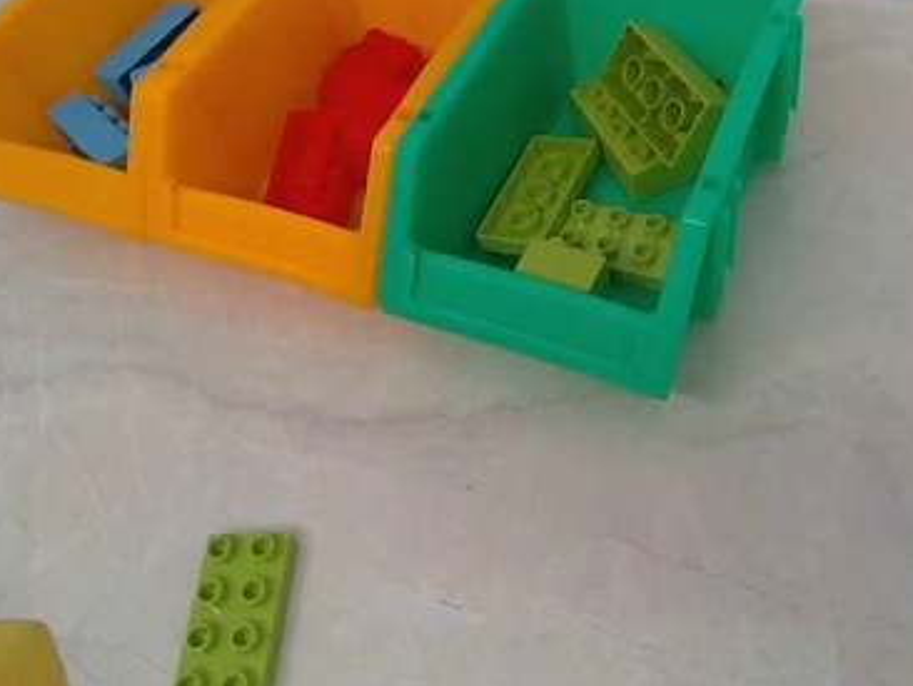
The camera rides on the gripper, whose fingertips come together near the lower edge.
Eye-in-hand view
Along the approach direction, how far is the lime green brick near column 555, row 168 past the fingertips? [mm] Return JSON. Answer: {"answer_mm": 349}
